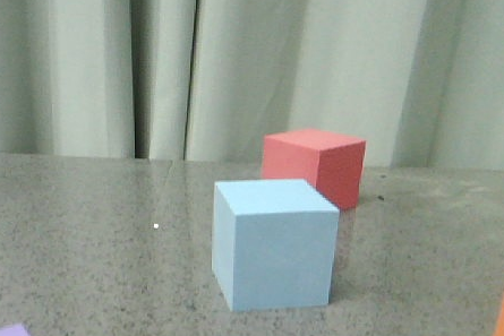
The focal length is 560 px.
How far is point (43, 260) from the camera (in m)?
0.38
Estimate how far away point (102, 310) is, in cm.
32.5
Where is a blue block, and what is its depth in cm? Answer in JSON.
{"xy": [275, 224], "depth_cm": 31.1}
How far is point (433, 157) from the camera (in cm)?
63.5
